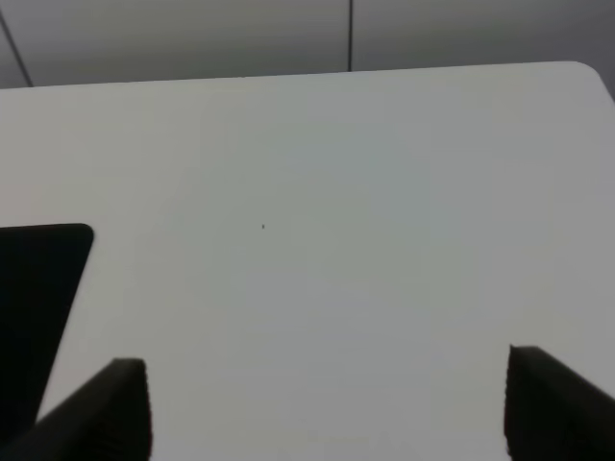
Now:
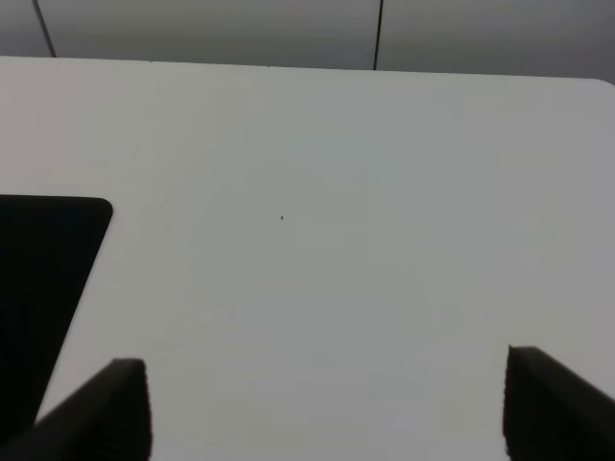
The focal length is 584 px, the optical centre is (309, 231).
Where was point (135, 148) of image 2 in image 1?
[114, 169]
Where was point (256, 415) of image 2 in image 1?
[248, 428]
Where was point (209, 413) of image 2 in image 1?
[202, 430]
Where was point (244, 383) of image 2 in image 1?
[235, 397]
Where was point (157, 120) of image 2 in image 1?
[134, 139]
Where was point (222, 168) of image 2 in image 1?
[202, 182]
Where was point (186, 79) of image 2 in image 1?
[161, 96]
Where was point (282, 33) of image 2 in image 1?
[254, 41]
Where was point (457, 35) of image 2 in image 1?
[430, 28]
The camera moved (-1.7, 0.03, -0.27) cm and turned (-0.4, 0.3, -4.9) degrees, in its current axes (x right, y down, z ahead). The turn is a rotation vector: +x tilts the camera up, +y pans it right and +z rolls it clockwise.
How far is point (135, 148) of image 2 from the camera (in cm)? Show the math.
Match in image 1: (114, 169)
Lens distortion: small
Corrected for the turn = (114, 169) rotated by (0.4, -0.3, 4.9) degrees = (117, 148)
Parallax in x = 117 - 135 = -18 px
Pixels from centre = 117 - 309 = -192 px
Depth = (focal length * move right - pixels from centre * move ahead) / parallax = (584 * (-1.7) - (-192) * (-0.27)) / (-18) = (-992.8 - 51.84) / (-18) = -1044.64 / (-18) = 58.0 cm
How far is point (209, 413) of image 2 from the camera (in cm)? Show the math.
Match in image 1: (202, 430)
Lens distortion: small
Corrected for the turn = (202, 430) rotated by (0.4, -0.3, 4.9) degrees = (183, 416)
Parallax in x = 183 - 209 = -26 px
Pixels from centre = 183 - 309 = -126 px
Depth = (focal length * move right - pixels from centre * move ahead) / parallax = (584 * (-1.7) - (-126) * (-0.27)) / (-26) = (-992.8 - 34.02) / (-26) = -1026.82 / (-26) = 39.5 cm
